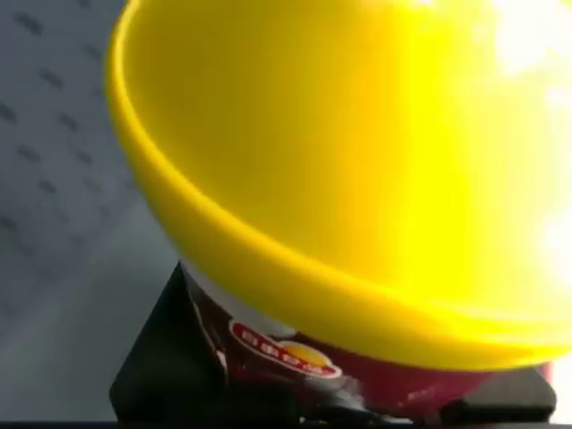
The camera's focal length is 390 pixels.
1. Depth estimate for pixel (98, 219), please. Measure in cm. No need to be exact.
25
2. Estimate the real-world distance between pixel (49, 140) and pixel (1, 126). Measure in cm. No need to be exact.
3
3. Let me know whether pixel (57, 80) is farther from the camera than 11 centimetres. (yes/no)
yes
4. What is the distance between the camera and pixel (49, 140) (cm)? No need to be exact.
19
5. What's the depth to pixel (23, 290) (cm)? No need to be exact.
21
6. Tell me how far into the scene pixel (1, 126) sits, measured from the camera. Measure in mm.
165
